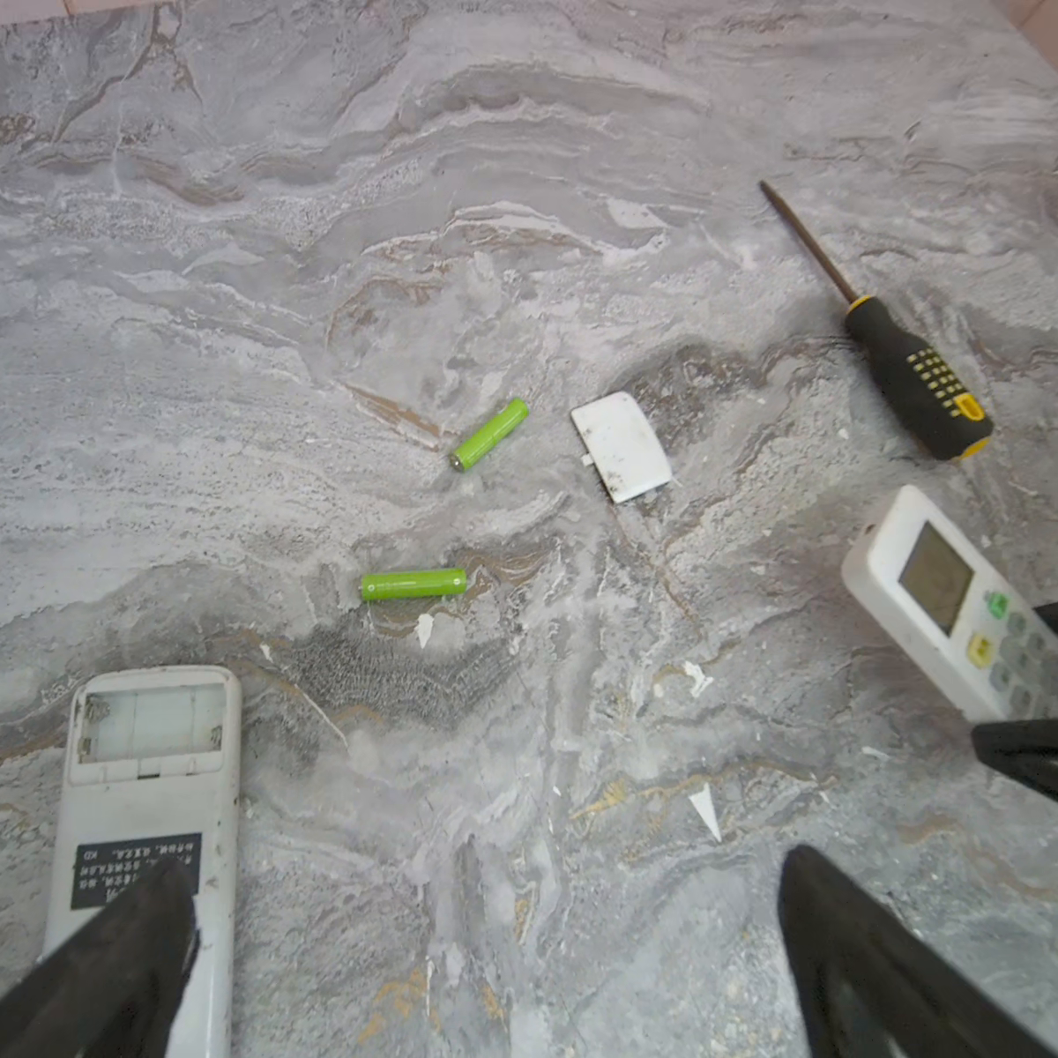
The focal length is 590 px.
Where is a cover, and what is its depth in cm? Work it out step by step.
Location: (622, 446)
Endpoints: (600, 397), (643, 493)
Span in pixels = sqrt((643 - 600)**2 + (493 - 397)**2) = 105 px
Physical span ~ 4.9 cm
Distance from the camera = focal length * physical span / span in pixels = 590 * 4.9 / 105 = 27.5 cm
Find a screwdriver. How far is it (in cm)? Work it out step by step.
Location: (913, 376)
Endpoints: (760, 189), (972, 453)
Span in pixels = sqrt((972 - 760)**2 + (453 - 189)**2) = 339 px
Physical span ~ 18.9 cm
Distance from the camera = focal length * physical span / span in pixels = 590 * 18.9 / 339 = 32.9 cm
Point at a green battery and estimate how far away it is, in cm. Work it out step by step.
Location: (413, 583)
Endpoints: (361, 589), (469, 580)
Span in pixels = sqrt((469 - 361)**2 + (589 - 580)**2) = 108 px
Physical span ~ 4.4 cm
Distance from the camera = focal length * physical span / span in pixels = 590 * 4.4 / 108 = 24.0 cm
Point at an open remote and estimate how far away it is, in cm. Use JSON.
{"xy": [149, 796], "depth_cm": 19.5}
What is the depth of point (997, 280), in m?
0.369
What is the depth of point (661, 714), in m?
0.247
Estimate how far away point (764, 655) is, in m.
0.263
